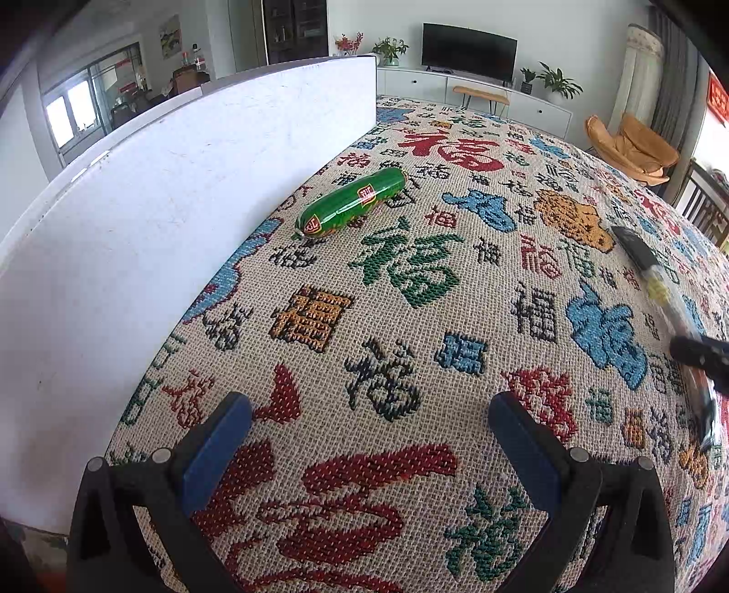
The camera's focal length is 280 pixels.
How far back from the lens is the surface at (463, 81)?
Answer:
1799 mm
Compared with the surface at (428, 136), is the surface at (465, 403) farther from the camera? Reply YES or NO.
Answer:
NO
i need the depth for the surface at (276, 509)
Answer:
88 mm
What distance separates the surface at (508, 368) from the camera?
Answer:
123 mm
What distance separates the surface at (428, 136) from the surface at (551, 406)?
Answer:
329 mm
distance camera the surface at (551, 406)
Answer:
110 mm
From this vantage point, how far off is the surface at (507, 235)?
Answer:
183 mm
